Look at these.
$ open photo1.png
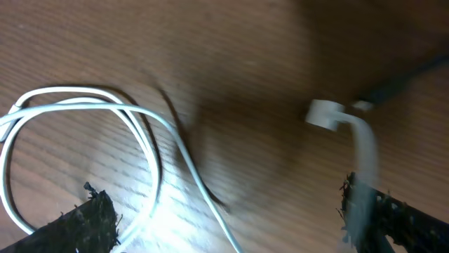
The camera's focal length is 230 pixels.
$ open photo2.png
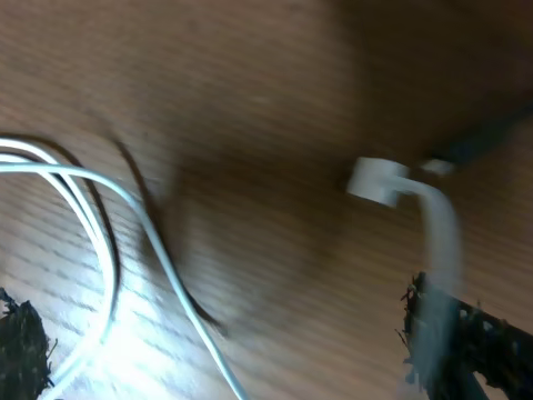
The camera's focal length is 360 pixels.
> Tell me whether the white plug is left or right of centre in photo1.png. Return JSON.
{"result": "right"}
